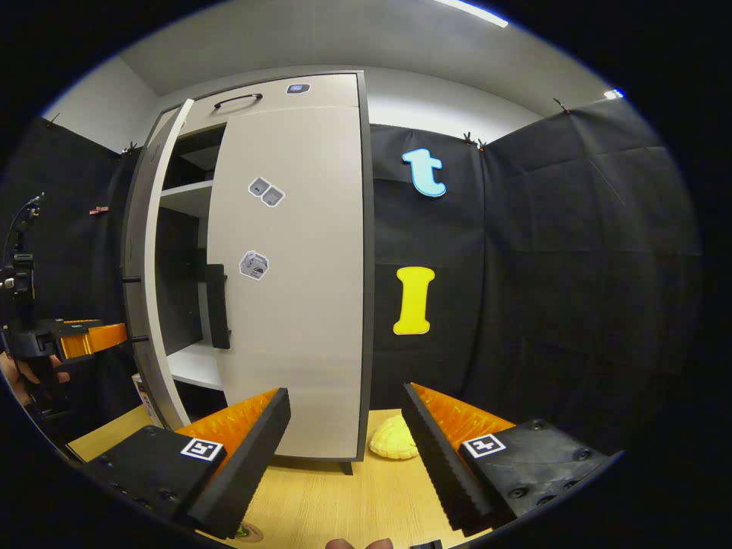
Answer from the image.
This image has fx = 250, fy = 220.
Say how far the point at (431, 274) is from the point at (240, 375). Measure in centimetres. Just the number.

89.0

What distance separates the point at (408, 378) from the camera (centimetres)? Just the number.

106.0

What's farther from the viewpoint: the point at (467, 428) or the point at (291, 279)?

point at (291, 279)

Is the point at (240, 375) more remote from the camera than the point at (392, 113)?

No.

